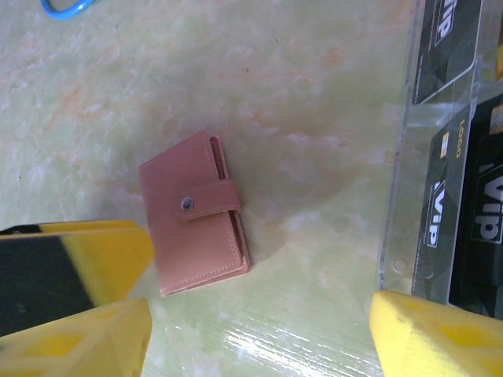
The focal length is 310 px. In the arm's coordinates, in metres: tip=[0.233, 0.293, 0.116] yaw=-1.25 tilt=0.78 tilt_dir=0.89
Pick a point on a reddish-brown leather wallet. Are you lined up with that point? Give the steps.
Reddish-brown leather wallet: at (191, 199)
Where the gripper would land if lowered straight down: (341, 278)
Gap right in the picture ≈ -0.092 m
Gap up in the picture ≈ 0.054 m
Picture right, in the arm's axes = (cos(yaw), sin(yaw)) = (cos(-1.25), sin(-1.25)) = (0.315, -0.949)
Picture up, in the arm's axes = (-sin(yaw), cos(yaw)) = (0.949, 0.315)
Move = gap right × picture right + gap up × picture up = -0.092 × (0.315, -0.949) + 0.054 × (0.949, 0.315) = (0.022, 0.104) m
Target = tip + move = (0.233, 0.293) + (0.022, 0.104) = (0.255, 0.397) m
Distance to move = √(0.022² + 0.104²) = 0.106 m
Lined up (within 0.02 m)? 0.106 ≥ 0.02, so no
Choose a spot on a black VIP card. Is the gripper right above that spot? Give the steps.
Black VIP card: at (449, 34)
Where the gripper would land if lowered straight down: (341, 278)
Gap right in the picture ≈ 0.069 m
Gap up in the picture ≈ 0.114 m
Picture right, in the arm's axes = (cos(yaw), sin(yaw)) = (cos(-1.25), sin(-1.25)) = (0.315, -0.949)
Picture up, in the arm's axes = (-sin(yaw), cos(yaw)) = (0.949, 0.315)
Move = gap right × picture right + gap up × picture up = 0.069 × (0.315, -0.949) + 0.114 × (0.949, 0.315) = (0.130, -0.030) m
Target = tip + move = (0.233, 0.293) + (0.130, -0.030) = (0.363, 0.263) m
Distance to move = √(0.130² + (-0.030)²) = 0.133 m
Lined up (within 0.02 m)? 0.133 ≥ 0.02, so no
